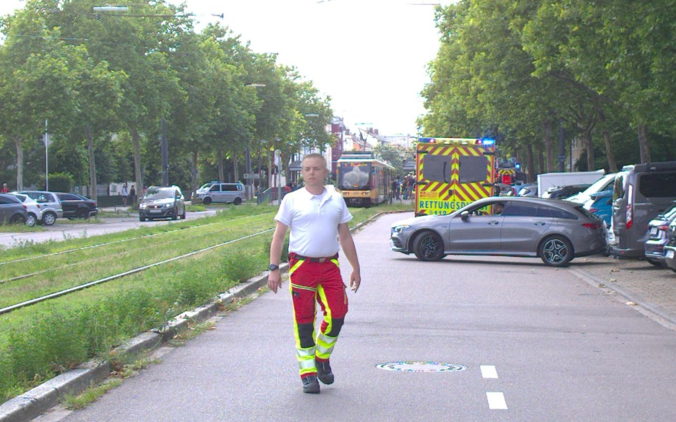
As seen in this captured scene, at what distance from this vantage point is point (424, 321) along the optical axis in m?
19.2

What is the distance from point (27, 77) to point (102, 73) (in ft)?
13.8

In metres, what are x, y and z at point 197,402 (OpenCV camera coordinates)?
(-0.97, 1.33, 11.67)

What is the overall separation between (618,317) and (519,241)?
14.8m

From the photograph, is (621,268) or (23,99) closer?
(621,268)

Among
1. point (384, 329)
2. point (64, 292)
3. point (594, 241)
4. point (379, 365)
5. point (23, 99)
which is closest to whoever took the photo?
point (379, 365)

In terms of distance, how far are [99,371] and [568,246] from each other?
23.3 m

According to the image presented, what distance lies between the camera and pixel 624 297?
80.1 ft

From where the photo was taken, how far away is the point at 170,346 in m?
15.5

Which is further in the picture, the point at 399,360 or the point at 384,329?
the point at 384,329

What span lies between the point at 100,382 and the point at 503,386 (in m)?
3.05

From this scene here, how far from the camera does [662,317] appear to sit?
20.6 metres

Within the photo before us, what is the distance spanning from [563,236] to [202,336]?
19391 millimetres

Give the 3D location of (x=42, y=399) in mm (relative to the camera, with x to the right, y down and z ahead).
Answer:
(-1924, 1224, 10949)

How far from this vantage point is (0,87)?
73.3 meters

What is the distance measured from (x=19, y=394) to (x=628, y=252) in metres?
23.4

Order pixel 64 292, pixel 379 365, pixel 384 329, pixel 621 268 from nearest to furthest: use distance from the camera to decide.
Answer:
pixel 379 365, pixel 384 329, pixel 64 292, pixel 621 268

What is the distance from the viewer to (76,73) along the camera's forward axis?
7344 centimetres

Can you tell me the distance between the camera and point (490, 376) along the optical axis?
13649 mm

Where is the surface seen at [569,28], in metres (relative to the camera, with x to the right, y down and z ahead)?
(5.01, -3.92, 36.26)

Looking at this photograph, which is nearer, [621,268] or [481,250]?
[621,268]

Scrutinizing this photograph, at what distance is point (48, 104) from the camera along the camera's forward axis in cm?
7350

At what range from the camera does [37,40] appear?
75.6 metres
